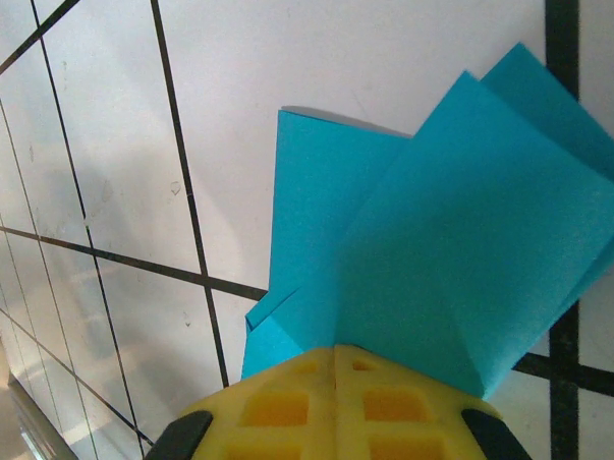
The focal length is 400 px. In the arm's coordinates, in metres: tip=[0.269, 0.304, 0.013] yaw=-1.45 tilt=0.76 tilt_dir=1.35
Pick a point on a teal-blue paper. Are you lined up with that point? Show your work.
Teal-blue paper: pixel (487, 228)
Going straight down, the gripper lands at: (341, 363)
Offset right in the picture ≈ 0.033 m
Offset up in the picture ≈ 0.039 m
Picture right, in the arm's axes = (cos(yaw), sin(yaw)) = (cos(-1.45), sin(-1.45)) = (0.121, -0.993)
Picture up, in the arm's axes = (-sin(yaw), cos(yaw)) = (0.993, 0.121)
Move = offset right × picture right + offset up × picture up = 0.033 × (0.121, -0.993) + 0.039 × (0.993, 0.121) = (0.043, -0.028) m
Target = tip + move = (0.269, 0.304) + (0.043, -0.028) = (0.312, 0.276) m
Length of the move = √(0.043² + (-0.028)²) = 0.051 m
Lined up (within 0.02 m)? 0.051 ≥ 0.02, so no
